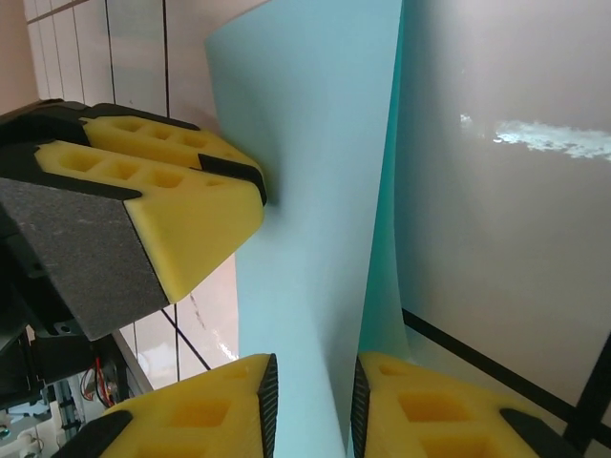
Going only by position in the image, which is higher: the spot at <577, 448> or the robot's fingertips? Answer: the robot's fingertips
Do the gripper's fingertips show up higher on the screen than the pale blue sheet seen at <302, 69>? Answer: no
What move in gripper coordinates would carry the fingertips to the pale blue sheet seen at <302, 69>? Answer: left by 0.003 metres, up by 0.066 metres, forward by 0.054 metres
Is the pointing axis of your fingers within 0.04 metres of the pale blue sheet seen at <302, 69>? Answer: no
